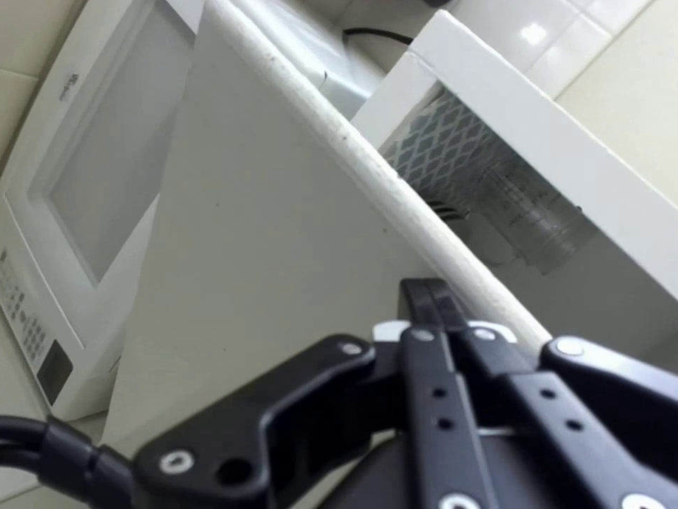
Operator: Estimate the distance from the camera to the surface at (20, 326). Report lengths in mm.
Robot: About 658 mm.
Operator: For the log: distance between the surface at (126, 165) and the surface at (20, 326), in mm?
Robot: About 280 mm.
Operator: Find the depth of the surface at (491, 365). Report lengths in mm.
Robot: About 114 mm.
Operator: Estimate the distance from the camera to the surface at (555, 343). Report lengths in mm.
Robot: About 125 mm.
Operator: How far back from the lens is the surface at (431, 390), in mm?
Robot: About 98 mm.
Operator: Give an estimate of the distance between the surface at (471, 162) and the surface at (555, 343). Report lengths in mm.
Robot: About 462 mm.
